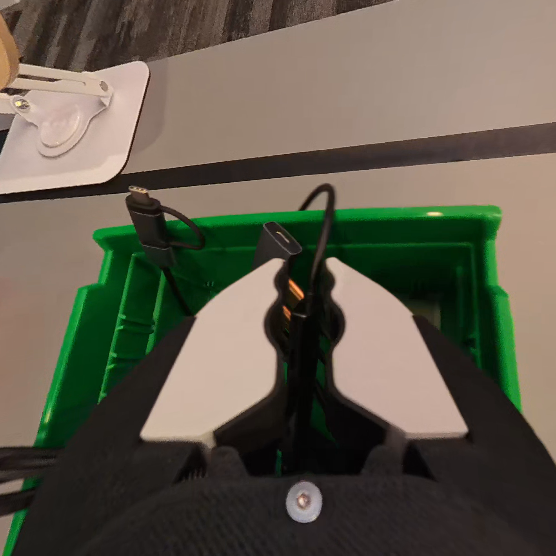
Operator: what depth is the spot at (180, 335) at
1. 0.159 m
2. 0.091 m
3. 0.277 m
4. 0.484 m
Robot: 2
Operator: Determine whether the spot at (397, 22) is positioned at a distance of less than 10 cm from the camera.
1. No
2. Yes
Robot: 1
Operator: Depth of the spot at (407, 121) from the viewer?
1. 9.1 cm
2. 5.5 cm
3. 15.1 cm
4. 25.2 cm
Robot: 4
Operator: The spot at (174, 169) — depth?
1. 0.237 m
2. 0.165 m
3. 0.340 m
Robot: 3
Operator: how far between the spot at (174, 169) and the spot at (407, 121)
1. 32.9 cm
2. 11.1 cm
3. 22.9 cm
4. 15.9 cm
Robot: 3
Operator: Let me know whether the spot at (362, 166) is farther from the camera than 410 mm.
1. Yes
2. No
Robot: 2
